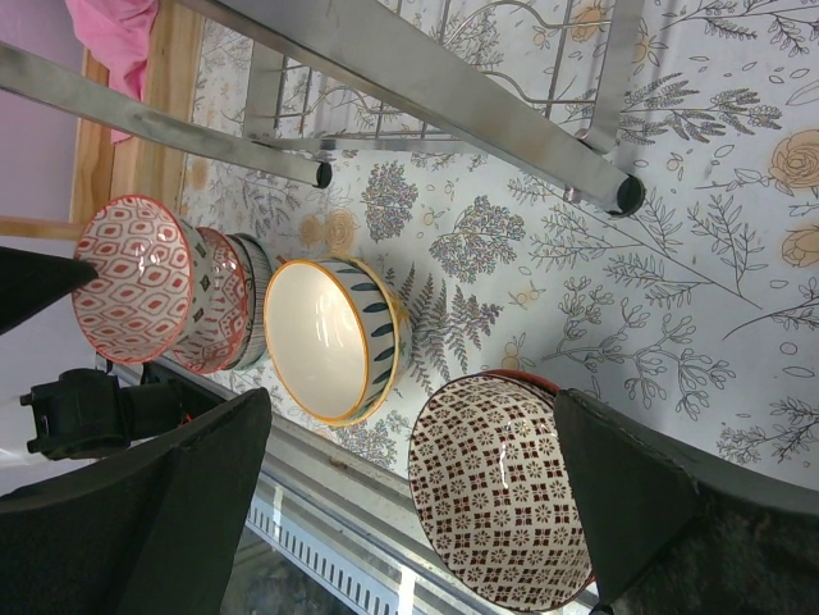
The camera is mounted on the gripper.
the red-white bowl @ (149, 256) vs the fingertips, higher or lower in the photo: higher
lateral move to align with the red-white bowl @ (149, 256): left 8 in
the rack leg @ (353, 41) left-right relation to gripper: left
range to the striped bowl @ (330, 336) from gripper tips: 9 in
